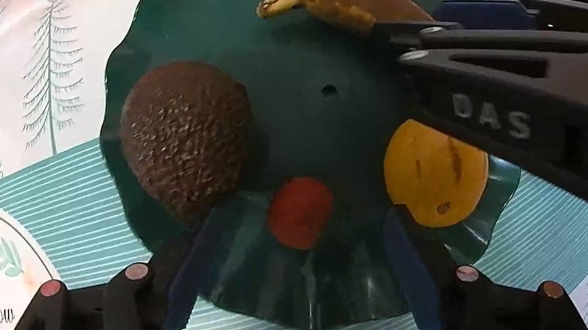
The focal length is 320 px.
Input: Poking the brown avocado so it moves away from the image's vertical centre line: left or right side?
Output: right
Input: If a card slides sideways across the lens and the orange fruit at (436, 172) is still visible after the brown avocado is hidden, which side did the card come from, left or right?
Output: left
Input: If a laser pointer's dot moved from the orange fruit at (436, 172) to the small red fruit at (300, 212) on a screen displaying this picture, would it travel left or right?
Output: left
